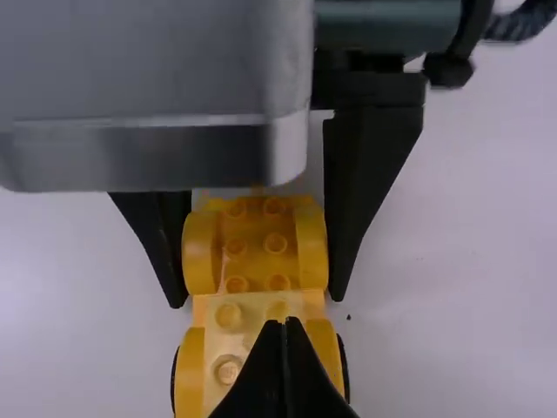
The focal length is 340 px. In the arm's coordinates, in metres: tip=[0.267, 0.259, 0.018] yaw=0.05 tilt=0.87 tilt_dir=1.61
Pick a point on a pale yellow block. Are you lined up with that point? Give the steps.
Pale yellow block: at (253, 323)
Where the gripper would land if lowered straight down: (281, 347)
Offset right in the picture ≈ -0.011 m
Offset up in the picture ≈ 0.008 m
Picture right, in the arm's axes = (cos(yaw), sin(yaw)) = (cos(0.05), sin(0.05)) = (0.999, 0.050)
Picture up, in the arm's axes = (-sin(yaw), cos(yaw)) = (-0.050, 0.999)
Move = offset right × picture right + offset up × picture up = -0.011 × (0.999, 0.050) + 0.008 × (-0.050, 0.999) = (-0.011, 0.007) m
Target = tip + move = (0.267, 0.259) + (-0.011, 0.007) = (0.256, 0.266) m
Distance to move = √((-0.011)² + 0.007²) = 0.013 m
Lined up (within 0.02 m)? 0.013 < 0.02, so yes
